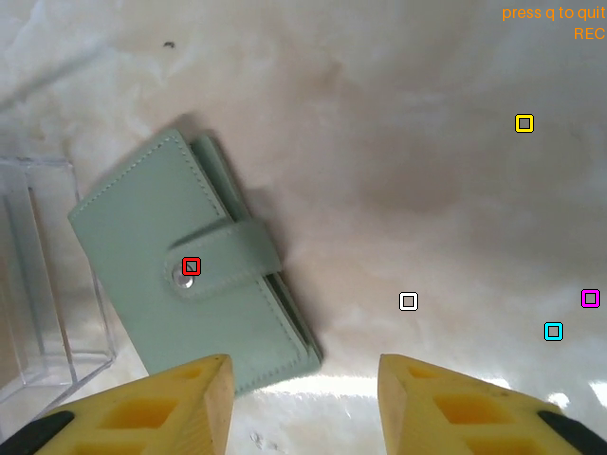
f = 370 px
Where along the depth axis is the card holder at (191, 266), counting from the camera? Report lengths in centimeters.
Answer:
14.3 cm
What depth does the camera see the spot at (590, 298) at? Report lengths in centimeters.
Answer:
11.2 cm
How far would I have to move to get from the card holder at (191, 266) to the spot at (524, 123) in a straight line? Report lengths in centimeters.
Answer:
12.3 cm
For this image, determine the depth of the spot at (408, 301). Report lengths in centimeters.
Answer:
13.3 cm
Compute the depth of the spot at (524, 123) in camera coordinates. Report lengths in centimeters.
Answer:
11.2 cm
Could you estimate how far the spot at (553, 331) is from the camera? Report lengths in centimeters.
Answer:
11.7 cm
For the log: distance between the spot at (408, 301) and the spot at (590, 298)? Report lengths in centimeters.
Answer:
5.5 cm
